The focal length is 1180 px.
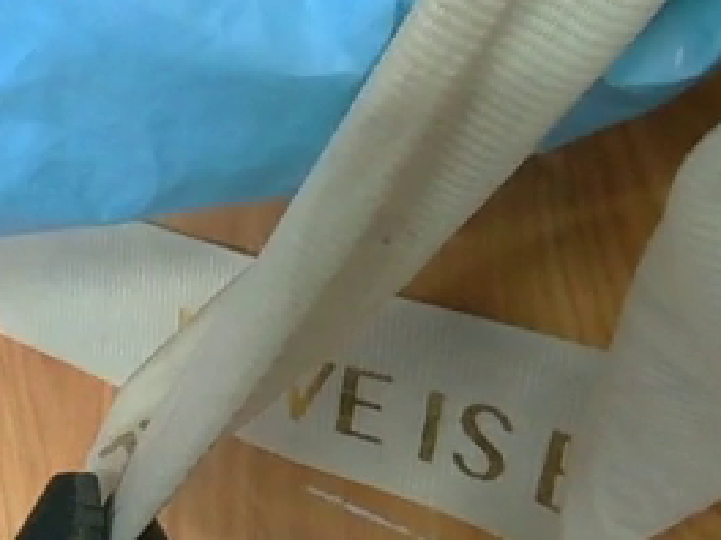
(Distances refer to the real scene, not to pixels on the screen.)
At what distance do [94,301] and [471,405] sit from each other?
0.059m

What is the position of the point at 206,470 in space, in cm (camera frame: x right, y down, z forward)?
(-2.2, 2.8, 16.5)

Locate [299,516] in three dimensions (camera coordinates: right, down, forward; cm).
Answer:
(-0.9, 3.3, 15.8)

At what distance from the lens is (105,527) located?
0.123 meters

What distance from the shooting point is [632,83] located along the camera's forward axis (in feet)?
0.363

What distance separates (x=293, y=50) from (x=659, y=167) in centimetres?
4.3

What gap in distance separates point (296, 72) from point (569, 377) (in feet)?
0.164

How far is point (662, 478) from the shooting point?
0.128m

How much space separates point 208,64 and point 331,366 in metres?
0.055

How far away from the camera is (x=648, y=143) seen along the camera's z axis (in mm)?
129

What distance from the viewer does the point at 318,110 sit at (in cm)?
11.0

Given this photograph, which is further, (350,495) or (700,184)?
(350,495)

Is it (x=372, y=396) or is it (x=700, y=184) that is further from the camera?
(x=372, y=396)

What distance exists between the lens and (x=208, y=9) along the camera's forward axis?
0.343ft

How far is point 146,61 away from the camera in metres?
0.107

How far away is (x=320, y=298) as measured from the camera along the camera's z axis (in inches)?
4.70

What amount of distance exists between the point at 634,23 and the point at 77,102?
49 mm

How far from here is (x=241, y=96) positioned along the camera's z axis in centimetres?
10.9

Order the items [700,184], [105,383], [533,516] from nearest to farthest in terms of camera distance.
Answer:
[700,184], [533,516], [105,383]

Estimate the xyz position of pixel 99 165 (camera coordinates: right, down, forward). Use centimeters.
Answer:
(-2.6, -1.0, 11.4)

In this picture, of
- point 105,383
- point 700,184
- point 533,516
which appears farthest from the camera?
point 105,383

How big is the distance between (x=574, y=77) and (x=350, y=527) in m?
0.070

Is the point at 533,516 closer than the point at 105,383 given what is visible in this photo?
Yes
